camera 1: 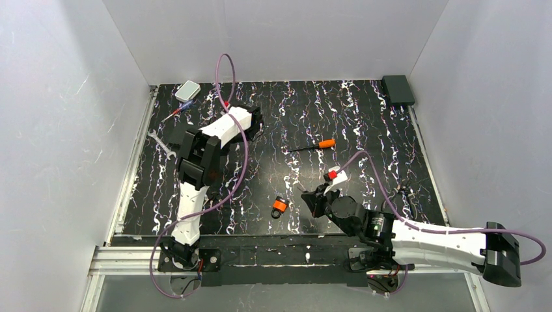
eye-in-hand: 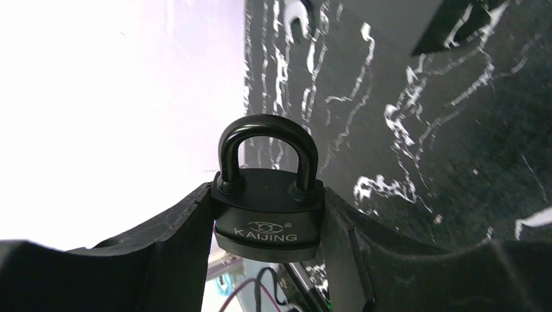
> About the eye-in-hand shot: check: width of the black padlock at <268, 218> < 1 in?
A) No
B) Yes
A
